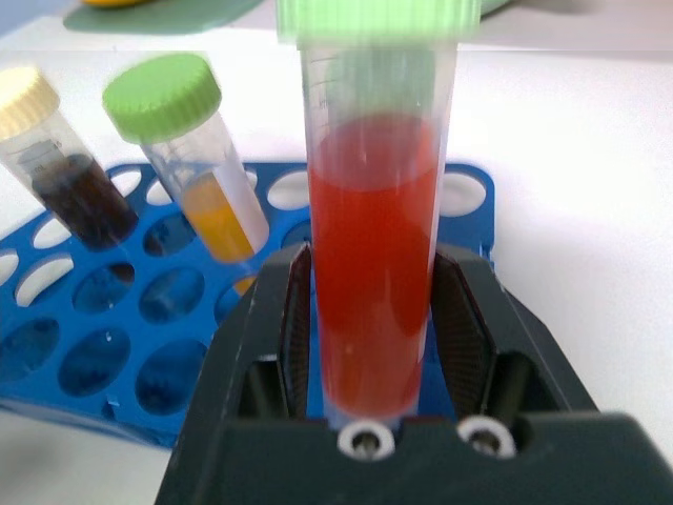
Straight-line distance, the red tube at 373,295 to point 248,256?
roughly 9.1 centimeters
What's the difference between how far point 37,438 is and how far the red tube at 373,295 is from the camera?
roughly 8.6 centimeters
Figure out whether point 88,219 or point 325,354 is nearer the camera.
point 325,354
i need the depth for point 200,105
roughly 12.3 centimeters
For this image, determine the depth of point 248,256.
roughly 16.9 centimeters
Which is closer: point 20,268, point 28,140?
point 28,140
